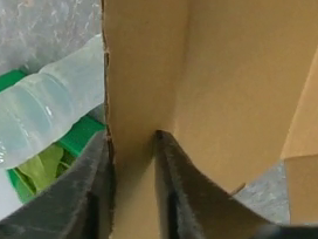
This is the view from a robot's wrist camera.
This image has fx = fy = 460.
### Say the depth of point 158,116.
(A) 5.9 inches
(B) 11.2 inches
A

### in the picture how much farther away point 262,135 is than point 204,223
(A) 6.4 inches
(B) 4.0 inches
A

### Am I right that point 249,20 is closer to the camera than point 213,164, or not?
(A) Yes
(B) No
A

### Point 175,208 is how far from the camera?
(A) 3.6 inches
(B) 5.9 inches
A

### Guess how far point 141,80 is from the lens.
(A) 3.0 inches
(B) 1.7 inches
(C) 9.6 inches
(D) 5.4 inches
D

### Estimate, in the real 3D scene, the distance from point 141,80 to point 158,116.
(A) 2.5 inches
(B) 0.7 inches
(C) 1.4 inches
(D) 4.6 inches
B

### What is the Euclidean distance between point 175,208 and point 204,223?
0.5 inches.

